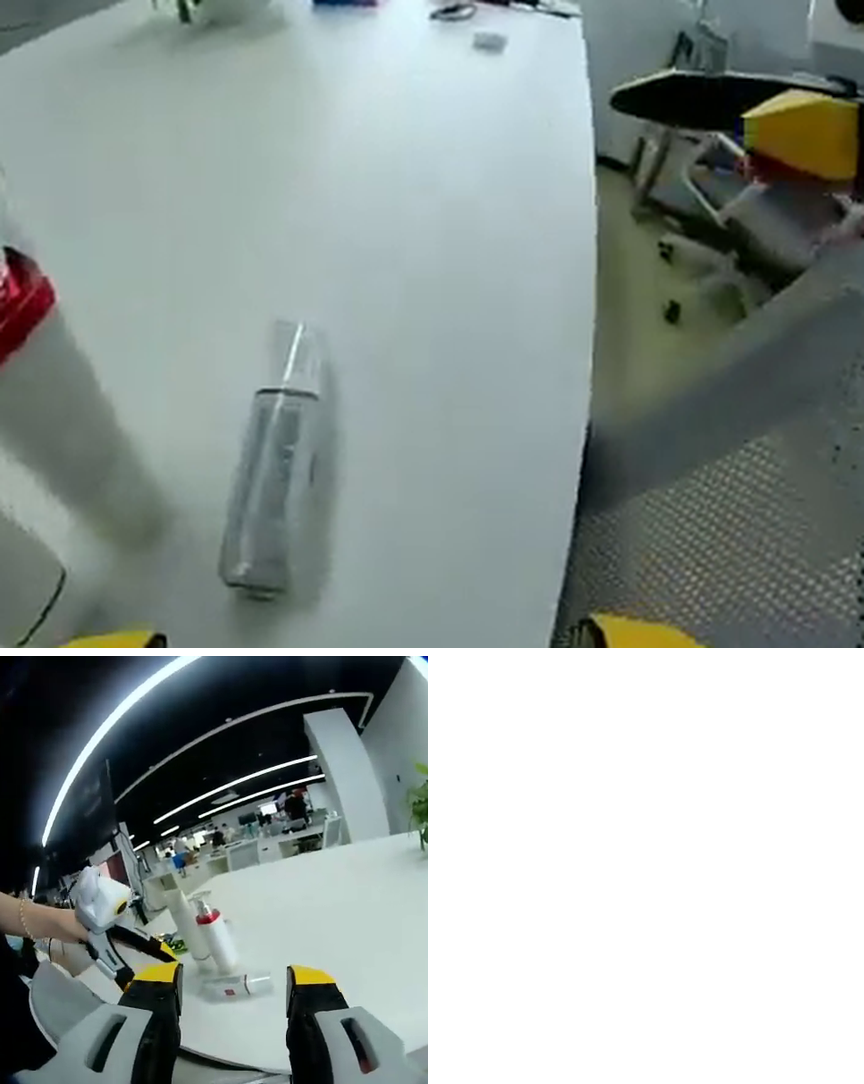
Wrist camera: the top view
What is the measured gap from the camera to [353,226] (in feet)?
1.13

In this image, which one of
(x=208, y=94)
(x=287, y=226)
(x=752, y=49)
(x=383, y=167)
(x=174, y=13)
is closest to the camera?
(x=287, y=226)

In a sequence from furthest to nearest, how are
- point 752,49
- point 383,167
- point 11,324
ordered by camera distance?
1. point 752,49
2. point 383,167
3. point 11,324

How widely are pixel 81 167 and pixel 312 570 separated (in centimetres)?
40.9

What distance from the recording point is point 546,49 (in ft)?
2.63

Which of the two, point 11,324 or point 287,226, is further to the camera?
point 287,226

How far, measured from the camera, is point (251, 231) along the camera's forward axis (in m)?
0.33

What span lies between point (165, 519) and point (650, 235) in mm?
2020

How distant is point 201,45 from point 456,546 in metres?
0.77

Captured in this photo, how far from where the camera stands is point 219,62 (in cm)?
58.1

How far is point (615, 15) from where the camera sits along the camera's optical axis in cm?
178.0

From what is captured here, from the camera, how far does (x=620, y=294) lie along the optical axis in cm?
161.0

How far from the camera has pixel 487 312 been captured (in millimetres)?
302

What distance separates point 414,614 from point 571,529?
8.2 centimetres

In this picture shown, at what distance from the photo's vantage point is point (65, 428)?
120mm

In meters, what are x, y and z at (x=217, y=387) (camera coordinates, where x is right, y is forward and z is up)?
(-0.106, 0.237, -0.030)

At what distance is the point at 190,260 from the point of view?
0.30m

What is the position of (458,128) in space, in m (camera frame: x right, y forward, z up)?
(0.029, 0.481, 0.191)

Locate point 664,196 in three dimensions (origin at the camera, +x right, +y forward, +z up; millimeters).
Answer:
(930, 1878, 524)

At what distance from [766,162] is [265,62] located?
615 mm

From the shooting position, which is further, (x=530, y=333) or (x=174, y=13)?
(x=174, y=13)

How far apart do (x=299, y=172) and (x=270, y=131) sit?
0.291 feet
